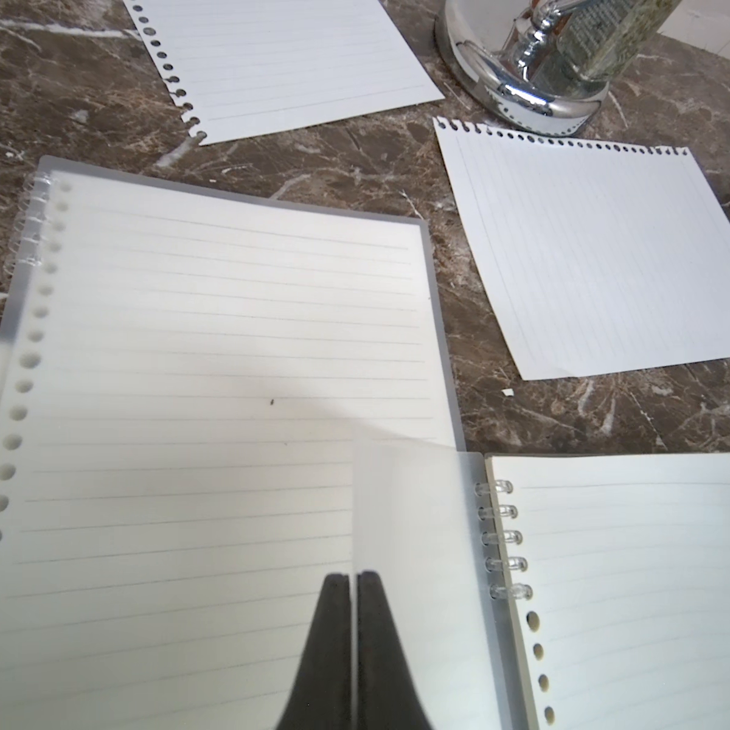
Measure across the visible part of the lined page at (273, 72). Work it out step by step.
Physical size ≈ 17.7 cm
Edge pixels: (159, 72), (425, 72)
Size in the image = 425 − 159 = 266 px
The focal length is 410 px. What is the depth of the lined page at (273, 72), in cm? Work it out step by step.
Distance from the camera = focal length × physical size / size in the image = 410 × 17.7 / 266 = 27.3 cm
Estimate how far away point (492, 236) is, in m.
0.252
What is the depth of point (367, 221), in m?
0.223
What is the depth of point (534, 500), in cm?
18.9
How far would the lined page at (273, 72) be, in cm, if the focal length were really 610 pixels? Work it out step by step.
Distance from the camera = focal length × physical size / size in the image = 610 × 17.7 / 266 = 40.6 cm
